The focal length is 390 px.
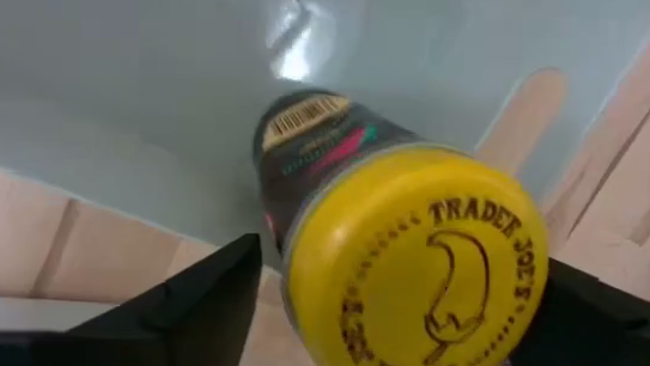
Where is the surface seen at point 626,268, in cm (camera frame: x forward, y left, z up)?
(20.8, -16.7, -4.7)

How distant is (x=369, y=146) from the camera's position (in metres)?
0.084

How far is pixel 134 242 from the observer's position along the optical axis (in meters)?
0.177

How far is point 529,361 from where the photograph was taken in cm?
8.0

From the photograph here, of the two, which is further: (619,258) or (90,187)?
(619,258)

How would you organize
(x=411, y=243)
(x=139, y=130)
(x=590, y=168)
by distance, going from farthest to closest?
(x=590, y=168), (x=139, y=130), (x=411, y=243)

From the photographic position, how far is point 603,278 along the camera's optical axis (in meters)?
0.209

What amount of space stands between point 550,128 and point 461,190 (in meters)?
0.149

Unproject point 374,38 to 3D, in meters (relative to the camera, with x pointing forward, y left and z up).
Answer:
(0.162, -0.021, 0.061)

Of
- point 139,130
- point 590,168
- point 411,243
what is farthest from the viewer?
point 590,168

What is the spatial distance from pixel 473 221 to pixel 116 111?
0.488ft

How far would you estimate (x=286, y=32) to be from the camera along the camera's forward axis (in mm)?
158

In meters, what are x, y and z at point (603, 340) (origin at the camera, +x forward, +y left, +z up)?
(0.061, -0.045, -0.025)

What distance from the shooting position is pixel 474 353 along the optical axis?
0.239 feet

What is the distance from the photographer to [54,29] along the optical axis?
148 mm

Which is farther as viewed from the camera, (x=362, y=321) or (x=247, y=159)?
(x=247, y=159)

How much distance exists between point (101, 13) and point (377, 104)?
0.378 feet

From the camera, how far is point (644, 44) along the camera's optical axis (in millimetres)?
177

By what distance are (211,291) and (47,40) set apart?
0.136 meters

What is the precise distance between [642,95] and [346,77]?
14.7cm

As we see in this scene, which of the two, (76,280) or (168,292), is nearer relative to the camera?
(168,292)

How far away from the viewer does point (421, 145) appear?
0.231ft

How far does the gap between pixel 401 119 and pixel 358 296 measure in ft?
0.399
